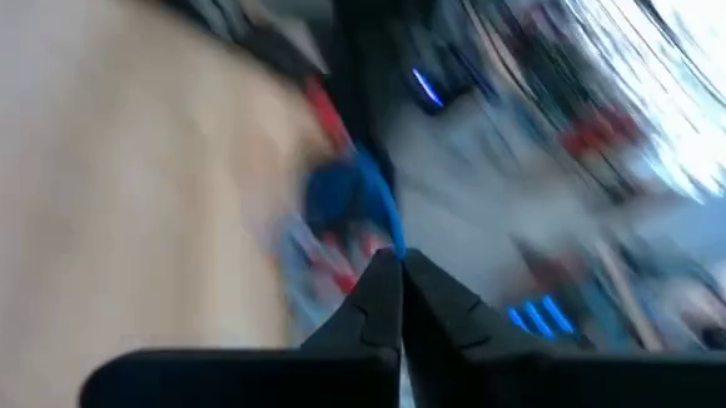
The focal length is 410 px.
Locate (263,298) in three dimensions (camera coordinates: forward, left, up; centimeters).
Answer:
(41.1, 10.2, -9.7)

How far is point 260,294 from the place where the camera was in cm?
41.1

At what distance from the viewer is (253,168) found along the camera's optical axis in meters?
0.483

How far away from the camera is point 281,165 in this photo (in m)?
0.521

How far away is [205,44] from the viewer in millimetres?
512

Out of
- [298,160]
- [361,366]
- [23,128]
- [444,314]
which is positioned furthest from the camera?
[298,160]

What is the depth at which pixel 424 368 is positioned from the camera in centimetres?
7.7

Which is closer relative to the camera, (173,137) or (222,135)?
(173,137)

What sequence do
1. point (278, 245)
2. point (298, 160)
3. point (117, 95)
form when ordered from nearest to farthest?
point (117, 95), point (278, 245), point (298, 160)

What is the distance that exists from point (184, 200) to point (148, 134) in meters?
0.076

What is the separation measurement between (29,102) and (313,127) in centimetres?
35.7

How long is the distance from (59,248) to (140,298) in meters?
0.069

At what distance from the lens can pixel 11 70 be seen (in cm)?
32.0

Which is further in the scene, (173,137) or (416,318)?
(173,137)

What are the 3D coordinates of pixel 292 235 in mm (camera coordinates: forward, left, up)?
(477, 84, -38)

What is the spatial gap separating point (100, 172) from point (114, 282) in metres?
0.099

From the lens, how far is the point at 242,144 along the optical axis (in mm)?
485

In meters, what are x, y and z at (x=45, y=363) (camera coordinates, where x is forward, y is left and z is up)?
(0.259, 0.208, -0.104)

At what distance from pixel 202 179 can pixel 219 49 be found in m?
0.213

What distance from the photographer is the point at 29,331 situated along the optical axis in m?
0.260

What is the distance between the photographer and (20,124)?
0.309 meters

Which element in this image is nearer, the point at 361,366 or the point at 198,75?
the point at 361,366

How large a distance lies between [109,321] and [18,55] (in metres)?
0.236
